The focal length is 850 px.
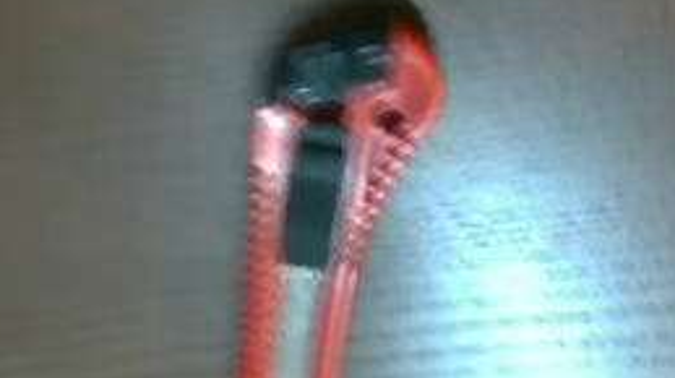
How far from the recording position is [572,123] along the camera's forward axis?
0.187 meters

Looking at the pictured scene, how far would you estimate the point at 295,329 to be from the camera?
0.202 m

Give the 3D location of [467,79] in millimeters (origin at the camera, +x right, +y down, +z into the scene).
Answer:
(27, -23, 182)

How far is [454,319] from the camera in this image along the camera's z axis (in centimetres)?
21.1

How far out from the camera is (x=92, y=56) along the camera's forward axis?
179 millimetres

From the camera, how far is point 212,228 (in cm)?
19.8

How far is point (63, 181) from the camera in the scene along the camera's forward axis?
0.192 m

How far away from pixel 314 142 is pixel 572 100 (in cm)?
5.7

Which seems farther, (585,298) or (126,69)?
(585,298)

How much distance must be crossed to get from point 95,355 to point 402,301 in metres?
0.079

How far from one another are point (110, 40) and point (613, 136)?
0.111 metres

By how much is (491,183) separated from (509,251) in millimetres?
19

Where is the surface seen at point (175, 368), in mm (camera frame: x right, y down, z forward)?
(-42, 46, 217)

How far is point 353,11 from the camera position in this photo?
174 mm

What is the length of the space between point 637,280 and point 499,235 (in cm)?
3.6

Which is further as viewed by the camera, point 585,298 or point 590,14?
point 585,298

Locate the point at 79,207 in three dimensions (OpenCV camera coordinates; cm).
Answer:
(-6.1, 0.4, 19.6)

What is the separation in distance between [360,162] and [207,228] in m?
0.043

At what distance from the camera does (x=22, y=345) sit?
0.214 meters

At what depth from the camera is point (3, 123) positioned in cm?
18.6
